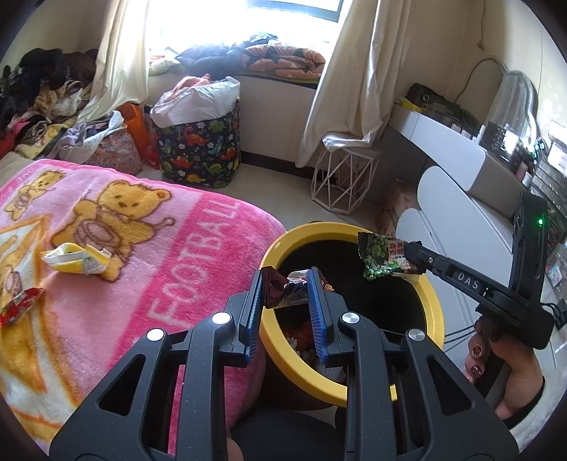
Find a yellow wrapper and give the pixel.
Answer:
(76, 261)

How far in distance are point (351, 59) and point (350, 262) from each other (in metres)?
1.136

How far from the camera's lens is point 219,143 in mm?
1071

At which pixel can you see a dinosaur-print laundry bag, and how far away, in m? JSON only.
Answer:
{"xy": [198, 145], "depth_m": 1.024}

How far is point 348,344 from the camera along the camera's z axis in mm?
66

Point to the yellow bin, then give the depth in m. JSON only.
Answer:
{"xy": [431, 301], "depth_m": 0.259}

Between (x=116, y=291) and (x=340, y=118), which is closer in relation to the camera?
(x=116, y=291)

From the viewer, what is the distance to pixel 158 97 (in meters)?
1.241

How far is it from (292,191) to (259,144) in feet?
1.357

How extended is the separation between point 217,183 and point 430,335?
1244mm

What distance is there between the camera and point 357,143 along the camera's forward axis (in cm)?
103.3

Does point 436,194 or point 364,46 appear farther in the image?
point 364,46

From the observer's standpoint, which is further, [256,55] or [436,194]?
[256,55]

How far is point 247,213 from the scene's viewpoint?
1.217ft

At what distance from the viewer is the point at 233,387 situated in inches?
7.00

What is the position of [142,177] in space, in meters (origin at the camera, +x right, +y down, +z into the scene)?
(-0.937, -0.325, 1.217)

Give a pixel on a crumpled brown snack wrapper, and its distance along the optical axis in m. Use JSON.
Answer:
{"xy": [285, 292], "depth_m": 0.128}

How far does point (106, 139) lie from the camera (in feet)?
2.916

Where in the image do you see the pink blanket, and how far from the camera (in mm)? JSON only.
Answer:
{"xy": [149, 262], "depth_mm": 249}

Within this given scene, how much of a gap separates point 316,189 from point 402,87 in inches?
36.02

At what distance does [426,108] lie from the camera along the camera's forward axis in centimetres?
91.4

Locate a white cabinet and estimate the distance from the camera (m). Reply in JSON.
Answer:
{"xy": [457, 220], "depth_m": 0.483}

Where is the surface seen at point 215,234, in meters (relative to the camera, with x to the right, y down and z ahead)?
(-0.099, 0.012, 0.307)
